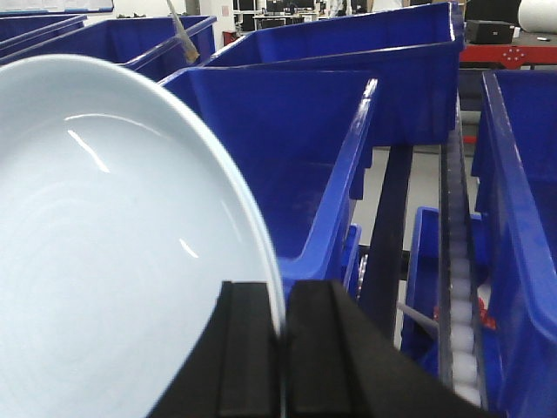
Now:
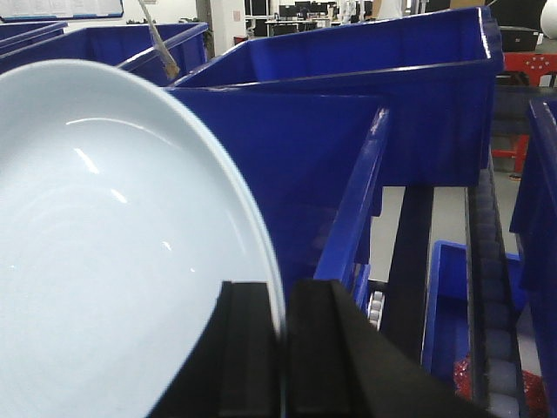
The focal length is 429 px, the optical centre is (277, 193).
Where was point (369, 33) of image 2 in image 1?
[360, 23]
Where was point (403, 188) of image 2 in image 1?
[388, 148]
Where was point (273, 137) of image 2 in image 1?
[285, 106]
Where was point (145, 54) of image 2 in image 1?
[168, 42]
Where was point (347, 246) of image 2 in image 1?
[352, 157]
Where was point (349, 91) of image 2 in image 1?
[346, 68]
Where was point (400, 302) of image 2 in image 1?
[387, 221]
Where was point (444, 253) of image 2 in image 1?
[424, 218]
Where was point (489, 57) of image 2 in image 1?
[453, 40]
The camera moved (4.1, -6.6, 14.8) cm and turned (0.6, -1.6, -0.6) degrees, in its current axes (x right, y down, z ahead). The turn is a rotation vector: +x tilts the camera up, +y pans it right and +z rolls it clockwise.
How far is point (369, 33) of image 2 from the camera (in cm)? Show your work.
In image 1: (360, 23)
Lens distortion: small
Corrected for the turn = (360, 23) rotated by (-0.6, 1.6, 0.6) degrees = (374, 28)
Shift in x = 374 - 369 = 5 px, too small to triangulate
Depth by eye ~ 84.2 cm
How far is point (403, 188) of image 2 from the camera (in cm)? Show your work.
In image 1: (388, 148)
Lens distortion: small
Corrected for the turn = (388, 148) rotated by (-0.6, 1.6, 0.6) degrees = (401, 153)
Shift in y = 153 - 188 = -35 px
Pixels from centre = 153 - 193 = -40 px
Depth = (focal length * move down - pixels from centre * move ahead) / shift = (429 * (-6.6) - (-40) * 14.8) / (-35) = (-2831.4 - (-592)) / (-35) = -2239.4 / (-35) = 64.0 cm
